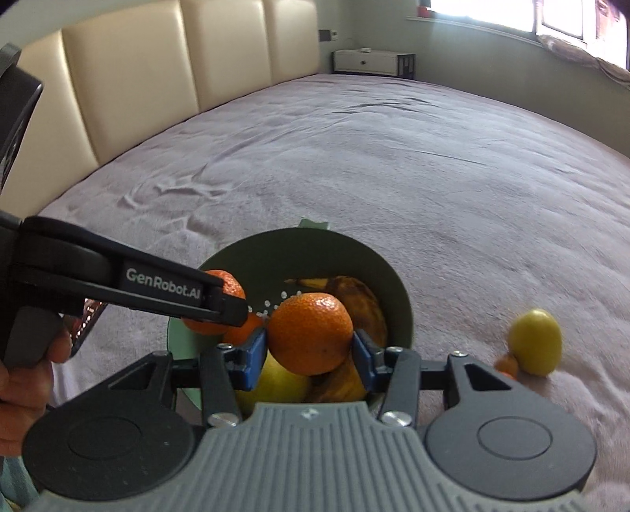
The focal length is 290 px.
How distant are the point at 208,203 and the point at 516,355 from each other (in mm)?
496

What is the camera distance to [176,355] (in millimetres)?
209

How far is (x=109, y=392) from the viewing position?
58 millimetres

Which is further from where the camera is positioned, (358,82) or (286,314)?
(358,82)

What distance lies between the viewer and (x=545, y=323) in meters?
0.21

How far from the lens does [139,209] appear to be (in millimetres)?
504

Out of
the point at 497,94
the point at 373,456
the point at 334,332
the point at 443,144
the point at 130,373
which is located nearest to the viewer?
the point at 373,456

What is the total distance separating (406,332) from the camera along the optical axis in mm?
206

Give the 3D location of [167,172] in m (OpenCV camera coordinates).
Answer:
(-0.336, -0.218, 0.617)

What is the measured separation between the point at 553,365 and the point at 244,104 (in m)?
1.22

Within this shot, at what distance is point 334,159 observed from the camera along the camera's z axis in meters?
0.57

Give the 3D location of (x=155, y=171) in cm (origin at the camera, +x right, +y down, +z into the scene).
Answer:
(-38.3, -23.3, 63.5)

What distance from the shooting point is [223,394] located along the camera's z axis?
69mm

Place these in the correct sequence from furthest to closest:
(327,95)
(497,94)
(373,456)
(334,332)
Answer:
(497,94)
(327,95)
(334,332)
(373,456)

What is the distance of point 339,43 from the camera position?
168.4cm

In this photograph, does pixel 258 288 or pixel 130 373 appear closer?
pixel 130 373

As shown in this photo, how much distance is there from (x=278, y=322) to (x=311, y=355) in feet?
0.07

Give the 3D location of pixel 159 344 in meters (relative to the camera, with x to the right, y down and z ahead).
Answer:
(-0.167, 0.087, 0.290)

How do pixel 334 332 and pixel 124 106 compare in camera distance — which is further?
pixel 124 106

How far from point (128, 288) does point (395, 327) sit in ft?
0.64

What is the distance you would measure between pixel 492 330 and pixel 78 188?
102.0cm

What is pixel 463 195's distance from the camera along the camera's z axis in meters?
0.45

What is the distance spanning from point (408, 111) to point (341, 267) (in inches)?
30.76
